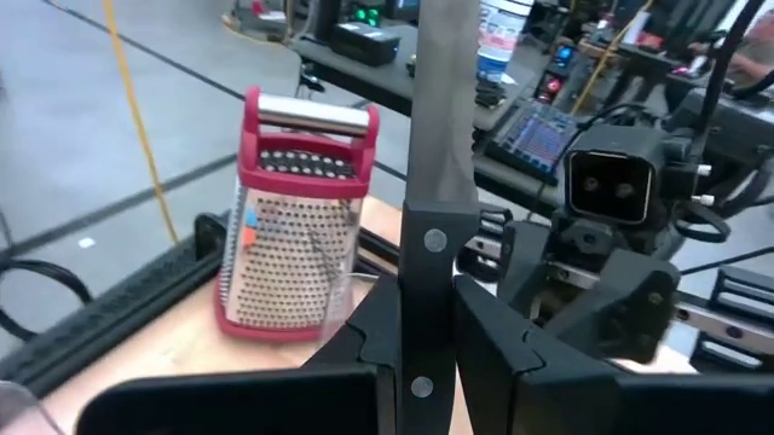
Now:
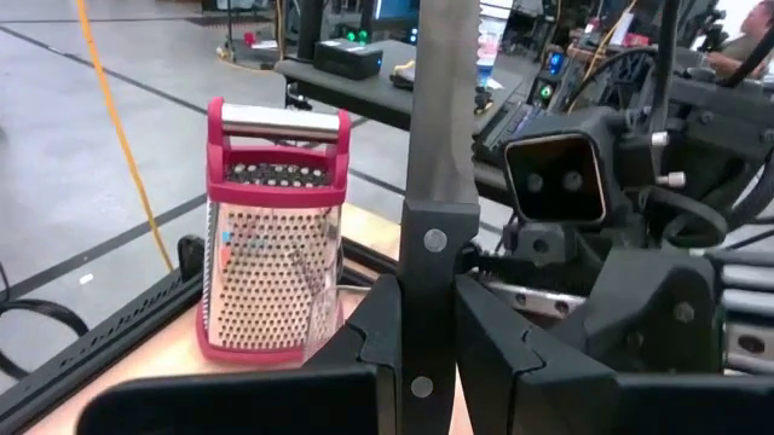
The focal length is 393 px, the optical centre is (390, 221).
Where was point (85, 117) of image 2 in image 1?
[88, 79]
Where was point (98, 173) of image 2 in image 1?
[101, 137]
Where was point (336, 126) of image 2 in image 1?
[365, 122]
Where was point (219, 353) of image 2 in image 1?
[236, 329]
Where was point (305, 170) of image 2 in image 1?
[329, 160]
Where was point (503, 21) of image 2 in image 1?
[523, 17]
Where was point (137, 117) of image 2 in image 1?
[141, 83]
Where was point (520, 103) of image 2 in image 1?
[530, 99]
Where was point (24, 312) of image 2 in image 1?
[26, 272]
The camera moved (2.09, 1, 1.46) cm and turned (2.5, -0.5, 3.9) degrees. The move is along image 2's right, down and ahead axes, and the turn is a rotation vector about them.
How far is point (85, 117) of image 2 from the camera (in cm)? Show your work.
Match in image 1: (88, 79)
Lens distortion: small
Corrected for the turn = (88, 79) rotated by (-2.5, 0.5, -3.9) degrees = (89, 119)
Shift in x = 89 − 85 = 4 px, too small to triangulate
Estimated depth ≈ 270.1 cm
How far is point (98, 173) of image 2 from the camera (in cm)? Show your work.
Match in image 1: (101, 137)
Lens distortion: small
Corrected for the turn = (101, 137) rotated by (-2.5, 0.5, -3.9) degrees = (104, 175)
Shift in x = 104 − 98 = 6 px, too small to triangulate
Estimated depth ≈ 218.9 cm
